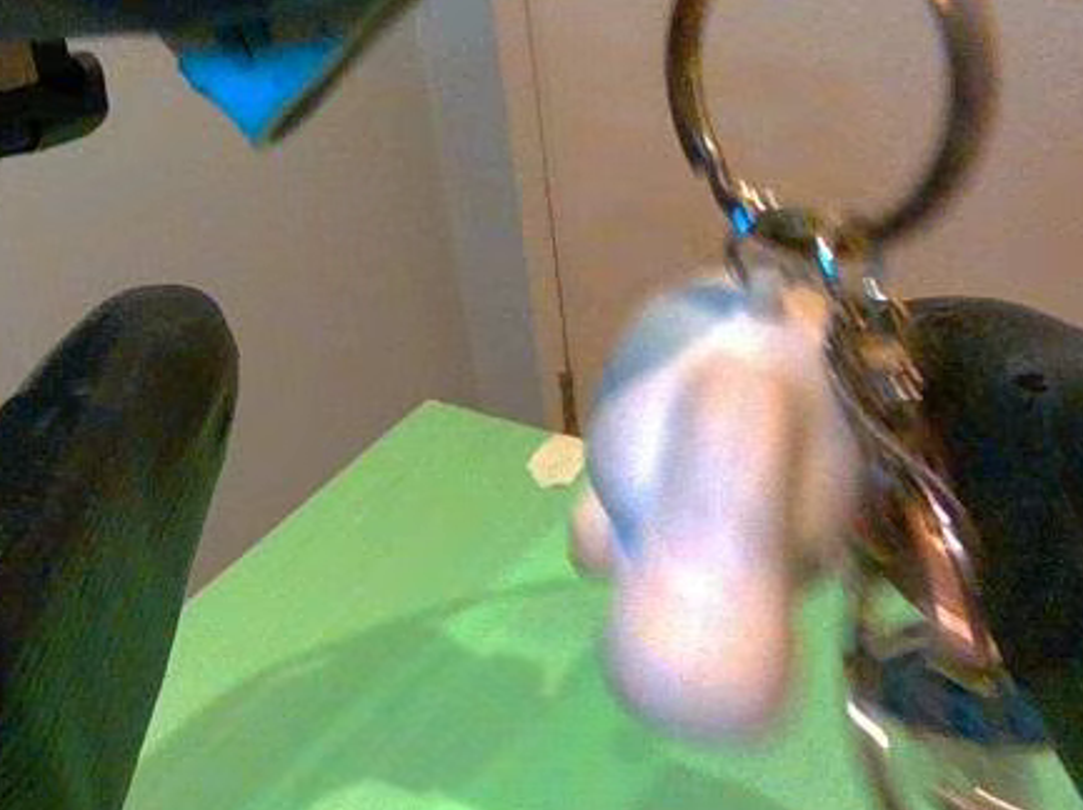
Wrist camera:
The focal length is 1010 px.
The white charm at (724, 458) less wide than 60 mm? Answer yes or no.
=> Yes
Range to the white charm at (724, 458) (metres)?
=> Around 0.090 m
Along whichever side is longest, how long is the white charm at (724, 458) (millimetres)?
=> Around 43 mm
